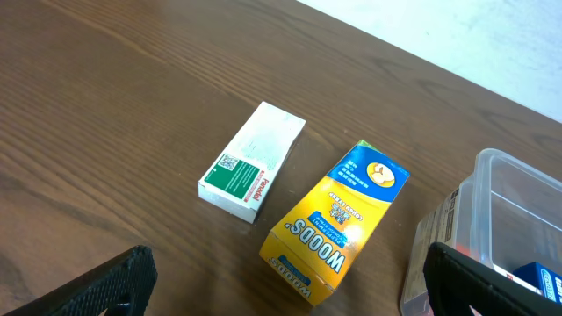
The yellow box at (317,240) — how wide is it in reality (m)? ~0.054 m
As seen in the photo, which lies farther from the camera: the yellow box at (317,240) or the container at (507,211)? the container
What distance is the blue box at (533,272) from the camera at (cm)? ~23.6 cm
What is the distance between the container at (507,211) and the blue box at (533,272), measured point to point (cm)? ~5.6 cm
